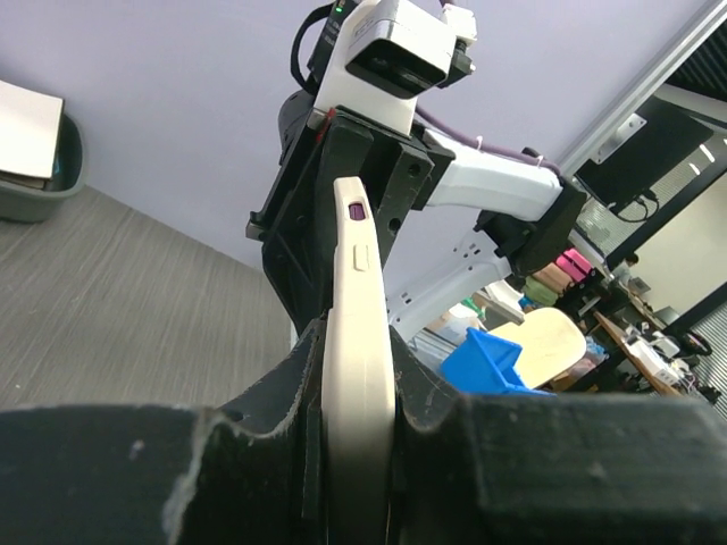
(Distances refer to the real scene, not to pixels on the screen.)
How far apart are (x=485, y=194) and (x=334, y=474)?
393 millimetres

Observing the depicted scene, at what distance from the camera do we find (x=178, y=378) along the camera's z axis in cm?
52.8

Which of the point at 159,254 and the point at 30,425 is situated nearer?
the point at 30,425

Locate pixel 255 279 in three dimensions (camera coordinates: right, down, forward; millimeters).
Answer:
(-192, 9, 784)

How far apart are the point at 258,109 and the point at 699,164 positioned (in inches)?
196.06

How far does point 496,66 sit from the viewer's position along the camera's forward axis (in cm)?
71.0

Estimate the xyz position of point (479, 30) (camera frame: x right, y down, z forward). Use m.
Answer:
(0.177, -0.376, 0.678)

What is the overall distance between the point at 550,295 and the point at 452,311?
3695 millimetres

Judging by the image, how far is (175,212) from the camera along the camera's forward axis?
0.76 meters

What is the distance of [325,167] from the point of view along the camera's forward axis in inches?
8.87

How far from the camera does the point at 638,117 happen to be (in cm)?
87.4

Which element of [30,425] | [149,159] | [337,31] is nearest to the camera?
[30,425]

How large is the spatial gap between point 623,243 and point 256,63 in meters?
4.60

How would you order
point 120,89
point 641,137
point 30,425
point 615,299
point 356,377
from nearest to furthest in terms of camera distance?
point 30,425 → point 356,377 → point 120,89 → point 641,137 → point 615,299

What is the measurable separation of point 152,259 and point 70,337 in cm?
19.9

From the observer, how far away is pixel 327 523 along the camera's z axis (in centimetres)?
7.8

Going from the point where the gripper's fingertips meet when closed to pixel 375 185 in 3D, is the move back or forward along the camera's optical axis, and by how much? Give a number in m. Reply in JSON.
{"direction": "forward", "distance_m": 0.102}

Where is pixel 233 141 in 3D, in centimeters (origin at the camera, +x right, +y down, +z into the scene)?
(-21.6, -22.0, 73.1)

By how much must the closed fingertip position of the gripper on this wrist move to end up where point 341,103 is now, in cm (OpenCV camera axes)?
(-0.9, -10.9, 8.8)

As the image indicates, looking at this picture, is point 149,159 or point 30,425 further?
point 149,159

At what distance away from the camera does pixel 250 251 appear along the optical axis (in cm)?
81.0

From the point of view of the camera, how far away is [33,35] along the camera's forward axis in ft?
2.03

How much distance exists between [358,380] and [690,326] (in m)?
4.66

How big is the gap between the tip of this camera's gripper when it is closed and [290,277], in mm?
116

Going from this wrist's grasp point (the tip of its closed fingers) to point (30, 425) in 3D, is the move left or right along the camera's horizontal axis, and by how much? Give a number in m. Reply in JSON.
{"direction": "left", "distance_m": 0.021}

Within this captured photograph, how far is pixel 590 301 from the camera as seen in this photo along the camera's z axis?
4473mm

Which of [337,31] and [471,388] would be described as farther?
[471,388]
